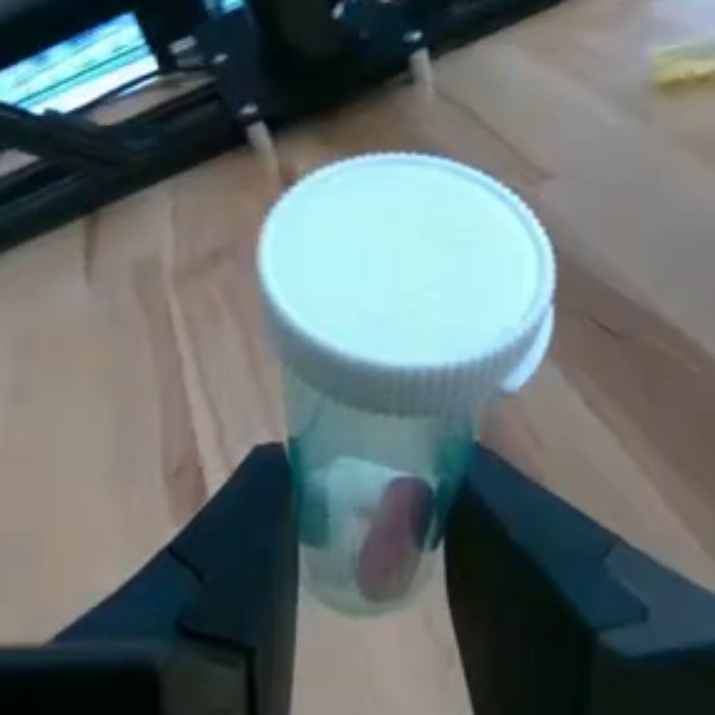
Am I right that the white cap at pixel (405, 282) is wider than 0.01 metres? yep
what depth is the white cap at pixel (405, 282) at 0.064 metres from the camera.
